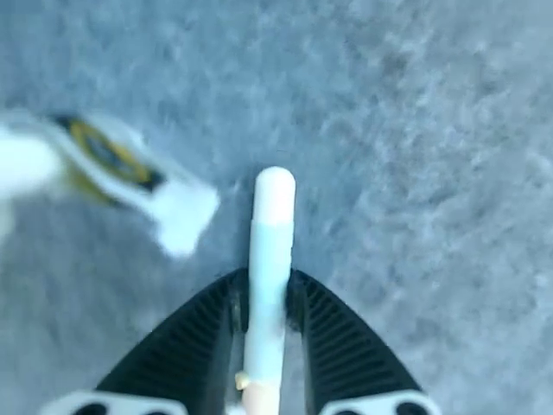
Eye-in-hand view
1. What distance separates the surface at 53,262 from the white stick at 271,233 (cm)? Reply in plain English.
The surface at 53,262 and the white stick at 271,233 sit about 6.6 centimetres from each other.
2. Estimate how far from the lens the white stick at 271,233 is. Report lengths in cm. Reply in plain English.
Looking through the camera, the white stick at 271,233 is about 10.3 centimetres away.
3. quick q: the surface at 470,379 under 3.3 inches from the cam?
no
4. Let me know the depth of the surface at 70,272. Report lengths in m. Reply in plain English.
The camera is separated from the surface at 70,272 by 0.115 metres.
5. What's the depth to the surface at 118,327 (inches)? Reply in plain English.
From the viewpoint of this photo, the surface at 118,327 is 4.7 inches away.
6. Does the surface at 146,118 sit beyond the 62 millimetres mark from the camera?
yes
